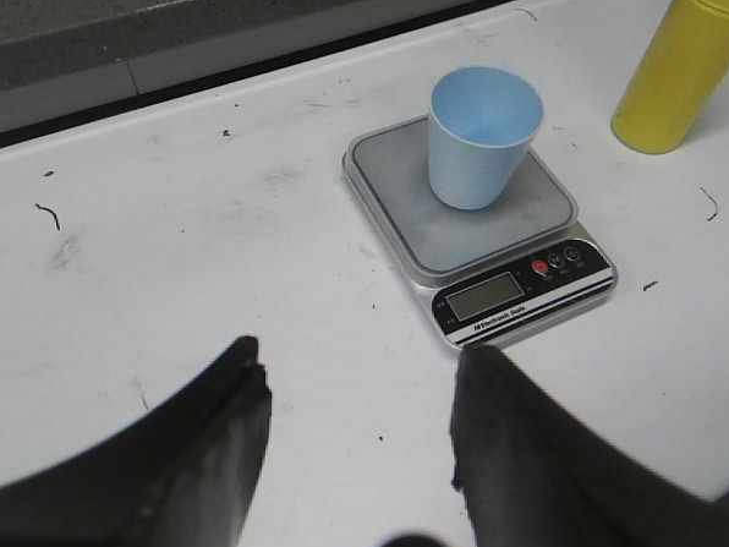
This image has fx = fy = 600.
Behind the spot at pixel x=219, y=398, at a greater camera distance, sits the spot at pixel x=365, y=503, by 27.8 centimetres.
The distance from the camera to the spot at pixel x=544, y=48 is 60.8 centimetres.
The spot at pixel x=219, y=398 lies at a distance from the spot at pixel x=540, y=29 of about 63.3 centimetres.
